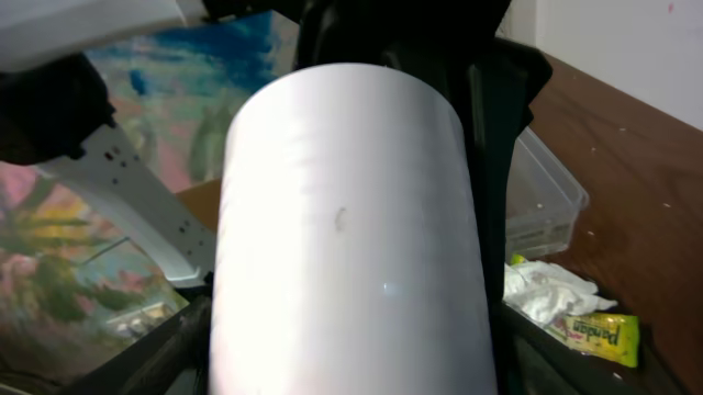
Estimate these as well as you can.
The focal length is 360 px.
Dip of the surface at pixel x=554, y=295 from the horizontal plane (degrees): 49
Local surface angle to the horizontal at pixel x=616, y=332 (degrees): 19
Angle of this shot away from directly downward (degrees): 53
